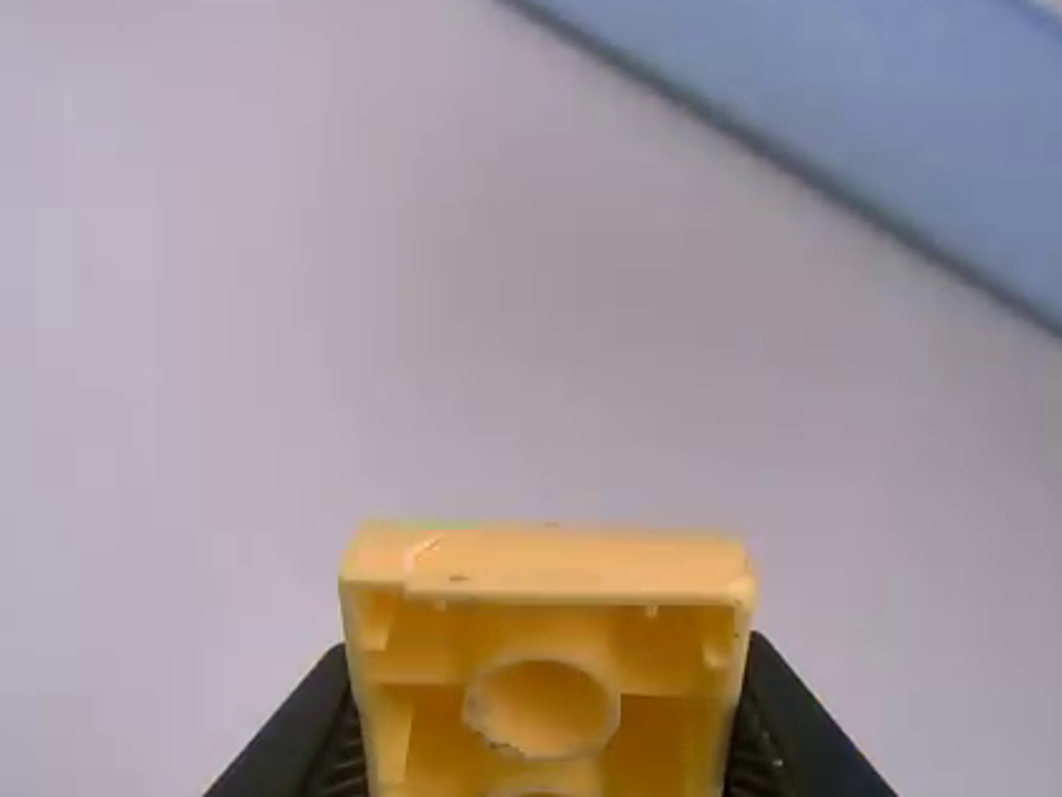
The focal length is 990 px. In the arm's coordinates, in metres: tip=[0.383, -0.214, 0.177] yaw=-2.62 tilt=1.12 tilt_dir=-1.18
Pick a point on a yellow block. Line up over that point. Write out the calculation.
Yellow block: pixel (546, 732)
Spot straight below the gripper: (546, 694)
Gap right in the image ≈ -0.003 m
Gap up in the image ≈ -0.007 m
Image right, in the arm's axes = (cos(yaw), sin(yaw)) = (cos(-2.62), sin(-2.62)) = (-0.867, -0.498)
Image up, in the arm's axes = (-sin(yaw), cos(yaw)) = (0.498, -0.867)
Move = gap right × image right + gap up × image up = -0.003 × (-0.867, -0.498) + (-0.007) × (0.498, -0.867) = (-0.001, 0.008) m
New position = tip + move = (0.383, -0.214) + (-0.001, 0.008) = (0.382, -0.206) m
Distance to move = √((-0.001)² + 0.008²) = 0.008 m
Already lined up (within 0.02 m)? 0.008 < 0.02, so yes
